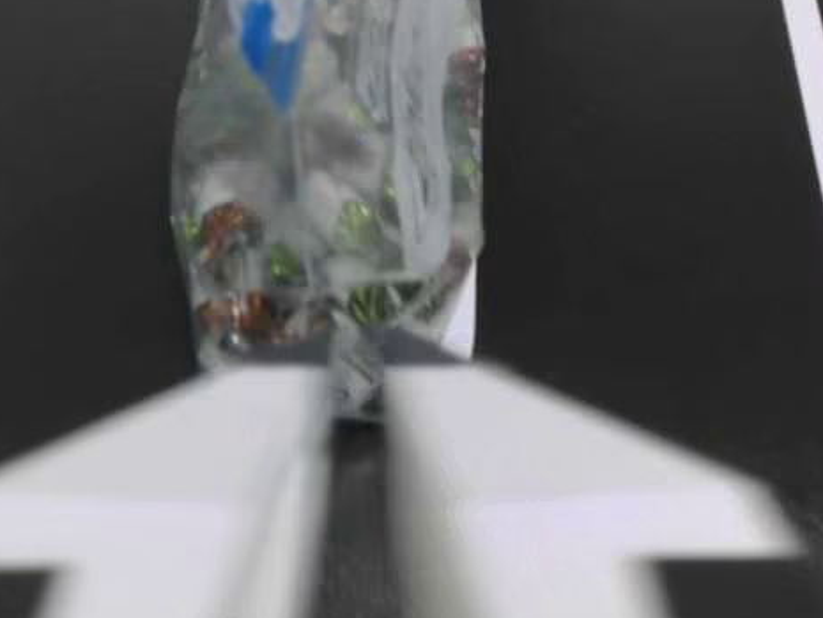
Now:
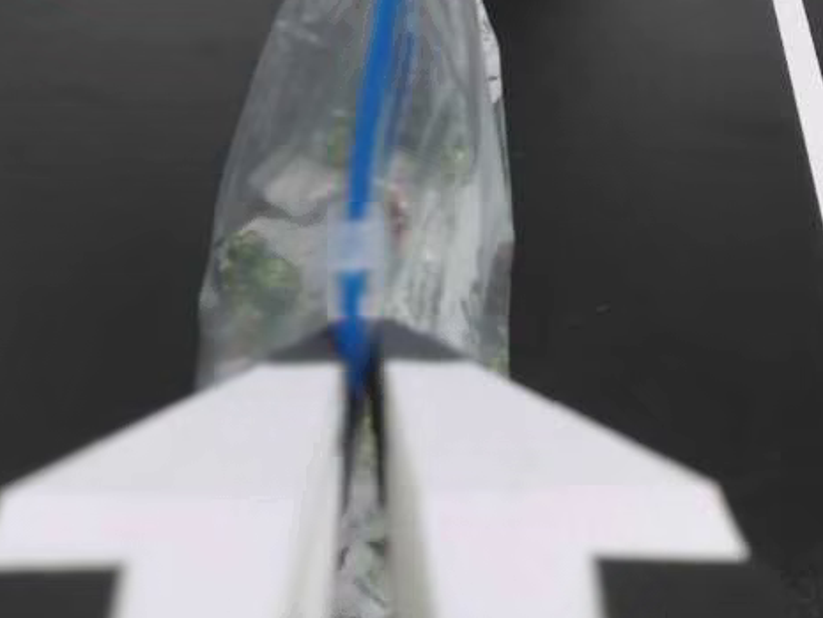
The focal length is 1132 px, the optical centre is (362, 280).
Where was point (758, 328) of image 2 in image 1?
[726, 136]
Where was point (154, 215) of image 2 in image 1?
[144, 41]
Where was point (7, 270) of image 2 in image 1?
[4, 94]
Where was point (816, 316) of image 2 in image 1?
[782, 124]
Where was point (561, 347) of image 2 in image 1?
[538, 156]
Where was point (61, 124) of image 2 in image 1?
out of view
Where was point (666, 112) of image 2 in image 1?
out of view
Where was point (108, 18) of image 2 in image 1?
out of view
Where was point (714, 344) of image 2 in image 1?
[683, 150]
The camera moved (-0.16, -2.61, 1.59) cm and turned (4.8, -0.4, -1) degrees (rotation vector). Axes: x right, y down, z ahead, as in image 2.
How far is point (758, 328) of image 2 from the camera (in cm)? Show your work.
Match in image 1: (726, 136)
Lens distortion: small
Corrected for the turn = (726, 136) rotated by (-4.8, 0.4, 1) degrees = (734, 238)
Parallax in y = 238 - 328 = -90 px
Pixels from centre = 238 - 280 = -42 px
Depth = (focal length · move down - pixels from centre · move ahead) / parallax = (1132 · (-2.61) - (-42) · 1.59) / (-90) = (-2954.52 - (-66.78)) / (-90) = -2887.74 / (-90) = 32.1 cm
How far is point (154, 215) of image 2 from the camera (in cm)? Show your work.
Match in image 1: (144, 41)
Lens distortion: small
Corrected for the turn = (144, 41) rotated by (-4.8, 0.4, 1) degrees = (159, 135)
Parallax in y = 135 - 215 = -80 px
Pixels from centre = 135 - 280 = -145 px
Depth = (focal length · move down - pixels from centre · move ahead) / parallax = (1132 · (-2.61) - (-145) · 1.59) / (-80) = (-2954.52 - (-230.55)) / (-80) = -2723.97 / (-80) = 34.0 cm
